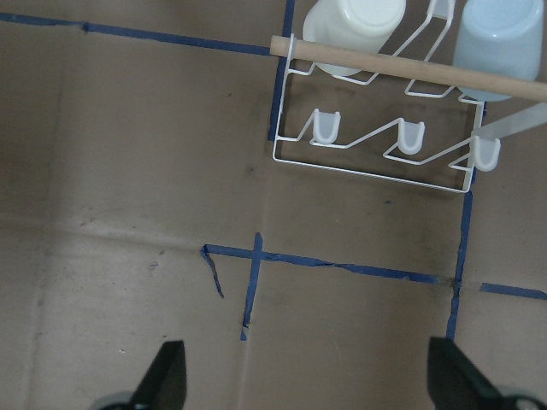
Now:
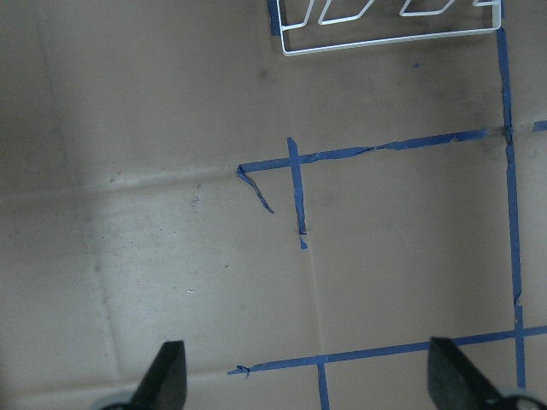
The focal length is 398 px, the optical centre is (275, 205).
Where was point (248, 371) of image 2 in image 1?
out of view
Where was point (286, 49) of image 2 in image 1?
[276, 157]
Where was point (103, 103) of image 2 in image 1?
[99, 154]
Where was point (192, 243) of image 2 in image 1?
[138, 304]
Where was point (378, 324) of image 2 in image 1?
out of view
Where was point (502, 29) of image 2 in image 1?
[471, 193]
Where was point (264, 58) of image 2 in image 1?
[255, 157]
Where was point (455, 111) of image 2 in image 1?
[413, 252]
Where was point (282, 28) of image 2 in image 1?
[277, 137]
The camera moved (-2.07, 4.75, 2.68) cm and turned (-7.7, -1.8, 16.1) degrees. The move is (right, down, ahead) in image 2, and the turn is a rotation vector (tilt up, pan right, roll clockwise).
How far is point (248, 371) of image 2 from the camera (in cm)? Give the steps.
Same point in image 1: out of view, so can't triangulate
Estimated depth ≈ 48.2 cm
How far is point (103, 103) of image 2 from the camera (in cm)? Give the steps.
Same point in image 1: (99, 154)
Lens distortion: small
With the camera's turn undone = (99, 154) rotated by (7.7, 1.8, -16.1) degrees = (96, 150)
Disparity in y = 150 − 103 = 47 px
Pixels from centre = 150 − 205 = -55 px
Depth = (focal length × move down − pixels from centre × move ahead) ÷ disparity = (398 × 4.75 − (-55) × 2.68) ÷ 47 = (1890.5 − (-147.4)) ÷ 47 = 2037.9 ÷ 47 = 43.4 cm
